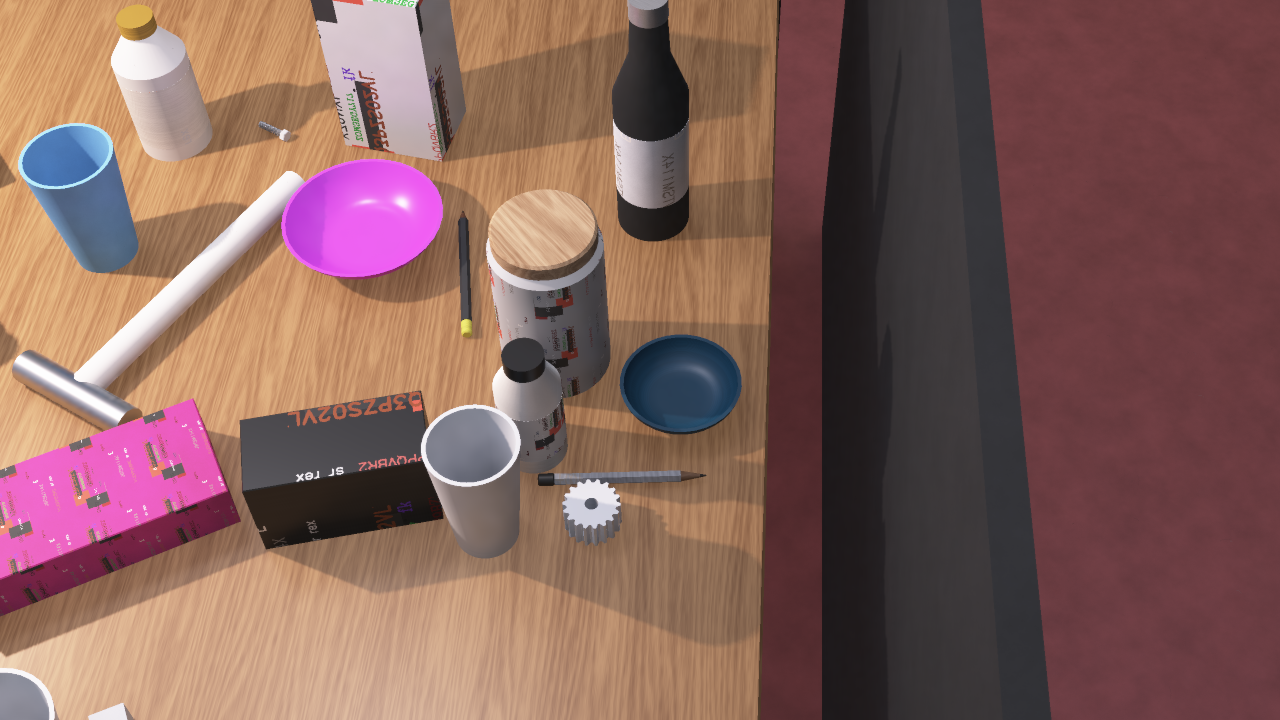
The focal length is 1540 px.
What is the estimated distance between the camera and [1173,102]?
95.04 inches

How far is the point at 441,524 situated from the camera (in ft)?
3.662

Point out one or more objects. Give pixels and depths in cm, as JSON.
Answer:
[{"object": "bowl", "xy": [362, 218], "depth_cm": 130.0}, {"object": "bottle", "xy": [532, 404], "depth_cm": 107.8}]

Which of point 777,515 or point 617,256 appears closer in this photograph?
point 617,256

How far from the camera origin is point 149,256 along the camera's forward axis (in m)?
1.284

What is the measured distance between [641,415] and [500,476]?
17.7 cm

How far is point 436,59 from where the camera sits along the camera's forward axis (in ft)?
4.200

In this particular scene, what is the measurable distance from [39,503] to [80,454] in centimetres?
4.6

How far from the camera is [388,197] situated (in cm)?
130.7

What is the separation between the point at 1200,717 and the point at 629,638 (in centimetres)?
100.6

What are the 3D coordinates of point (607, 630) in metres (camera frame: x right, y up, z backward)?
(-0.022, -0.186, -1.060)

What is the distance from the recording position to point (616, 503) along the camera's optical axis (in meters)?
1.096

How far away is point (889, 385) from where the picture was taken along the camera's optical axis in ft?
3.831

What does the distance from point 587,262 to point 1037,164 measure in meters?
1.430

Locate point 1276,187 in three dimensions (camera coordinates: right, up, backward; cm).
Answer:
(95.0, 25.8, -229.7)

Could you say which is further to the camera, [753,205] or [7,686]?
[753,205]

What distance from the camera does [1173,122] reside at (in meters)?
2.387
